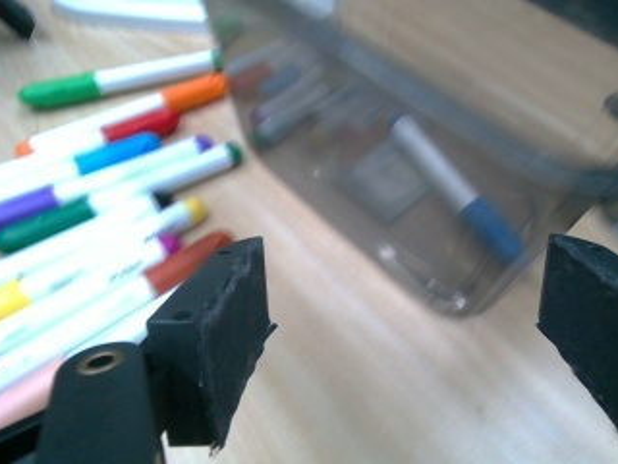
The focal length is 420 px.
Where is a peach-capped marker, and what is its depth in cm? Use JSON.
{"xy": [197, 91], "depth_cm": 29.5}
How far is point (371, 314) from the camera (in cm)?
22.2
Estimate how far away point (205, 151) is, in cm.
26.0
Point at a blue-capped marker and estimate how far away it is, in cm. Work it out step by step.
Pixel: (456, 192)
Endpoints: (392, 120), (516, 256)
Apparent span = √((516 - 392)² + (256 - 120)²) = 184 px
Real span ≈ 6.9 cm
Distance from the camera = focal length · real span / apparent span = 420 · 6.9 / 184 = 15.8 cm
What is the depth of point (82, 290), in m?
0.20
